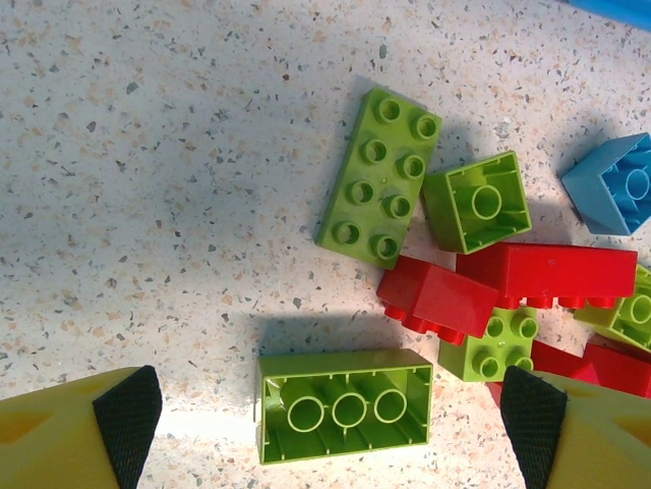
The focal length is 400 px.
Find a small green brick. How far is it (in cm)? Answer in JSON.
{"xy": [394, 138], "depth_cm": 15.0}
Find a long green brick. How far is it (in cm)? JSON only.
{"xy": [327, 404], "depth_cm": 14.2}
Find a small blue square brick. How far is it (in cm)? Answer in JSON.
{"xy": [606, 185], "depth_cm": 17.2}
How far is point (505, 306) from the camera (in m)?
0.15
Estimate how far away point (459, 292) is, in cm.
13.8
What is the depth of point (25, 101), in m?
0.13
